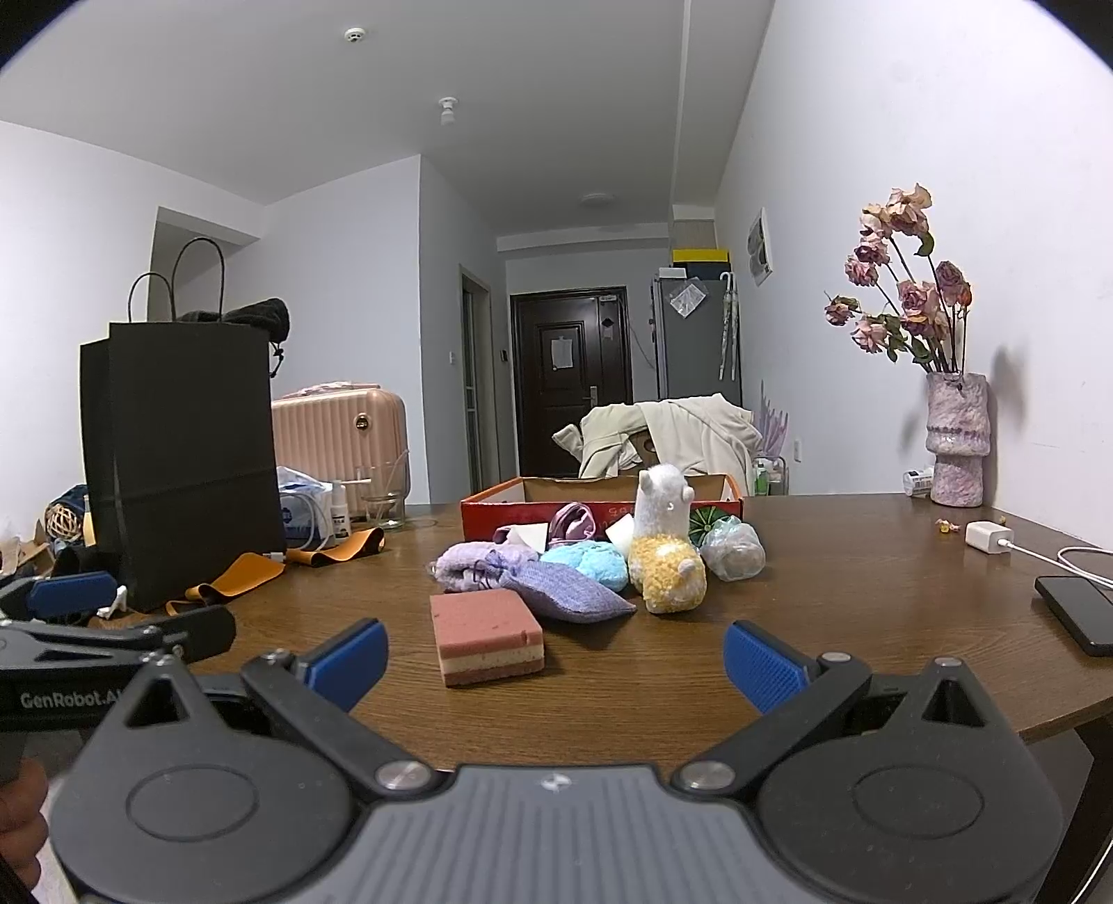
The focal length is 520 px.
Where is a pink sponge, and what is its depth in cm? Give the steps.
Pixel: (488, 635)
Edges: (436, 642), (539, 625)
Size in pixels = √((539 - 436)² + (642 - 625)²) = 104 px
Physical size ≈ 6.9 cm
Distance = focal length × physical size / size in pixels = 520 × 6.9 / 104 = 34.5 cm
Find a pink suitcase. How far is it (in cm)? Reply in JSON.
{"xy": [330, 428], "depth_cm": 85.2}
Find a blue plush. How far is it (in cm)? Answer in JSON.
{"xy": [597, 560], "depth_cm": 48.3}
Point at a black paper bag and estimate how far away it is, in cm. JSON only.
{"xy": [175, 400], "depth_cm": 46.9}
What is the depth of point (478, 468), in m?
4.281
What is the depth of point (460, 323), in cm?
371.8
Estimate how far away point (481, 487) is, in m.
4.394
